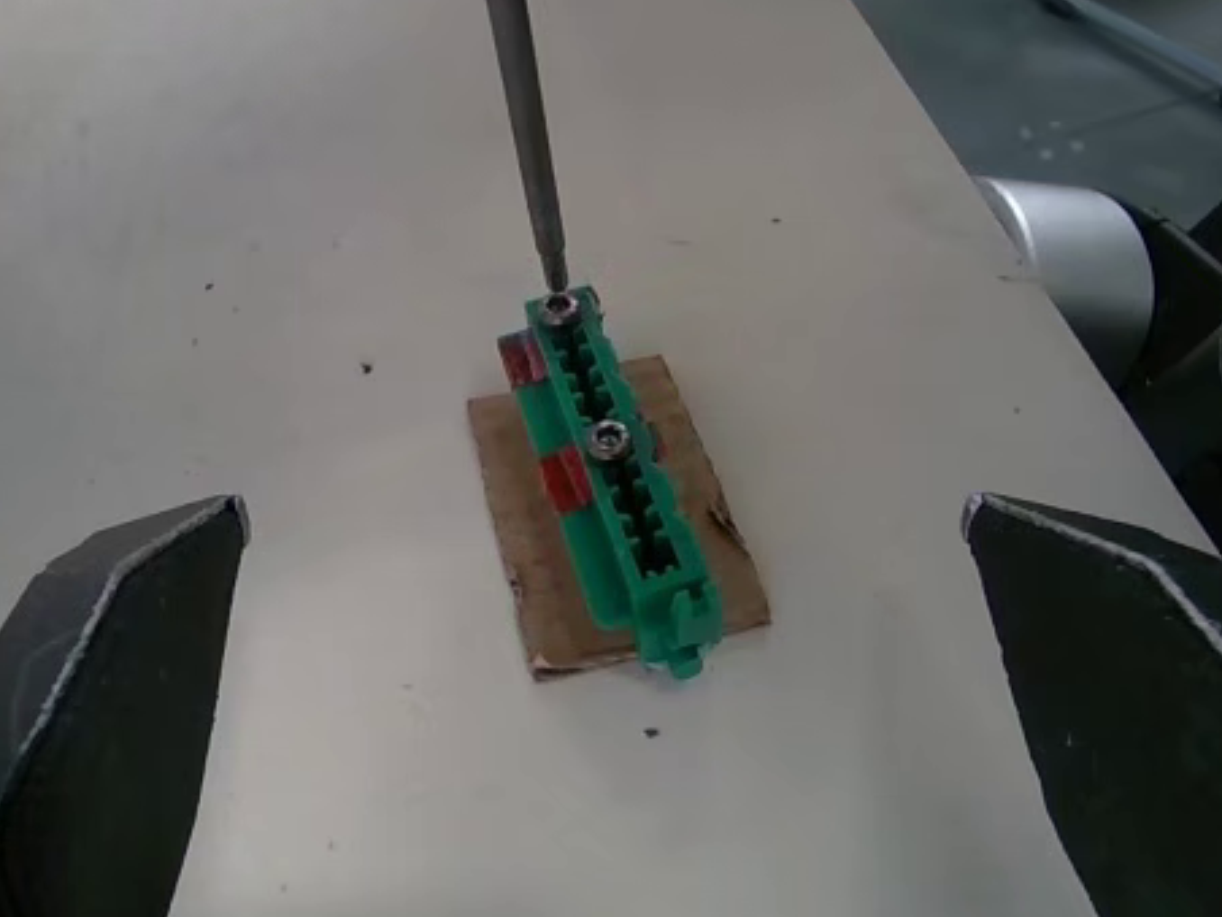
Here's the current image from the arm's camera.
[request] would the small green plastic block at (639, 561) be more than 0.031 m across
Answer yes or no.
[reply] no
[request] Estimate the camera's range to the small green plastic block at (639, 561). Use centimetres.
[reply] The distance between the lens and the small green plastic block at (639, 561) is 11.6 cm.
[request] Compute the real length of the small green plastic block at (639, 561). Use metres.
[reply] The estimate for the length of the small green plastic block at (639, 561) is 0.049 m.
